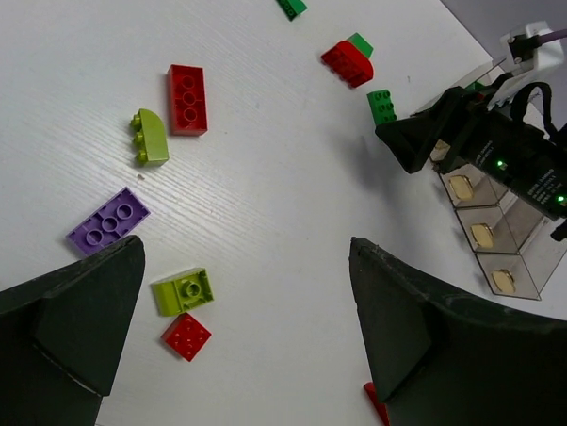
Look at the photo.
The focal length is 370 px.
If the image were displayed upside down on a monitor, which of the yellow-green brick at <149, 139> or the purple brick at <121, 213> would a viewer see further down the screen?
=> the yellow-green brick
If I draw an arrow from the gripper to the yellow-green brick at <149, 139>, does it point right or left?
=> left
